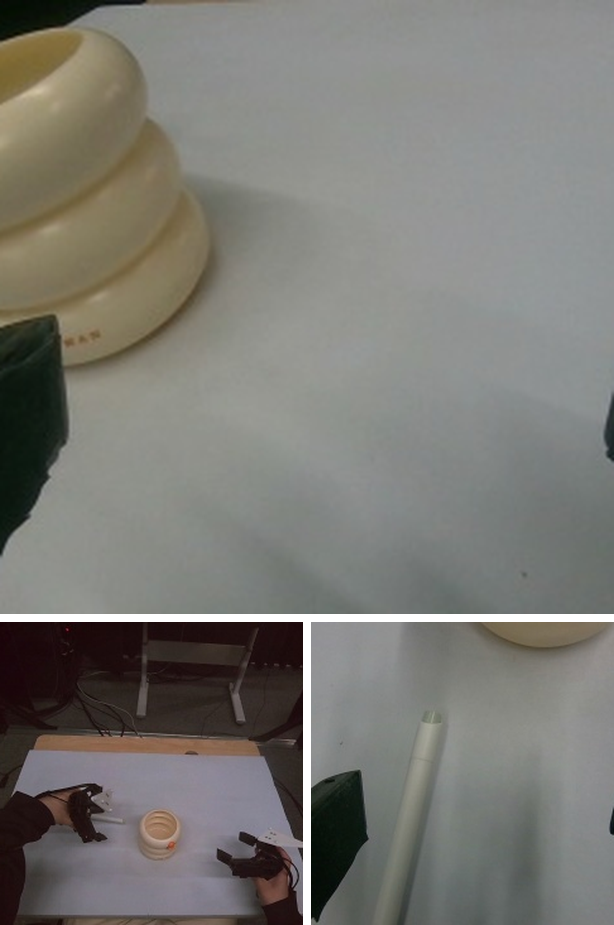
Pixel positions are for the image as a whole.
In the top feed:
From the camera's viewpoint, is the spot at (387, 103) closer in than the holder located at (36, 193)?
no
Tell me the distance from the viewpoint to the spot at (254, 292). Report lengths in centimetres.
22.2 cm
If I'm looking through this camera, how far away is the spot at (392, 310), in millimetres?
199 mm
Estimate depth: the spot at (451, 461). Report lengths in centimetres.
15.5 cm
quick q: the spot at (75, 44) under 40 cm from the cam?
yes
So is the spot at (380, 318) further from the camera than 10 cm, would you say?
yes
